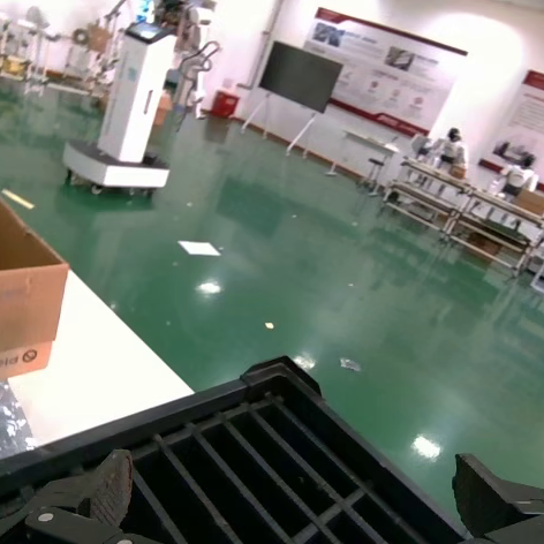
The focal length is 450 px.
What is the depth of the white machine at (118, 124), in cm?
299.2
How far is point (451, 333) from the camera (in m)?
3.26
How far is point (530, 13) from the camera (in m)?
5.87
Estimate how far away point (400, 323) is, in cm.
309.9
